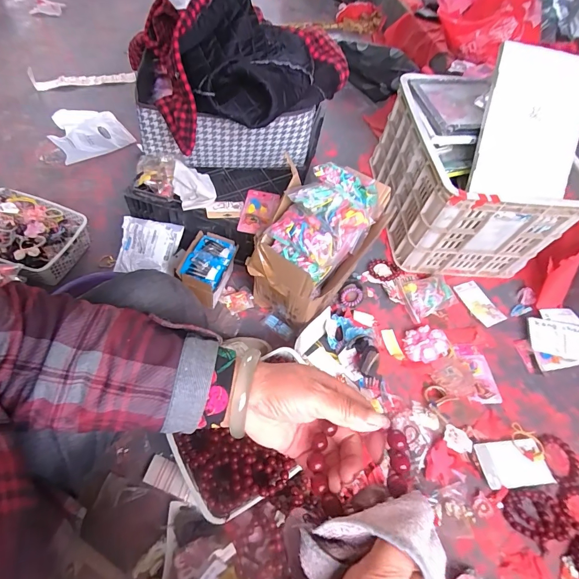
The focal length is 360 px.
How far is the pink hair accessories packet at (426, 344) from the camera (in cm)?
84.5
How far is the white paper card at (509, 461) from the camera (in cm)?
72.4
